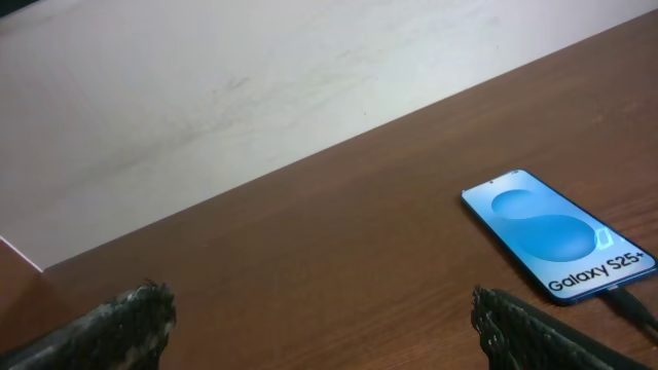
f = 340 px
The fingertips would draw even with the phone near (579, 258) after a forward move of 133 mm.
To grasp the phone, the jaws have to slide right.
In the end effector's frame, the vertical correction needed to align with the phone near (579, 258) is 90 mm down.
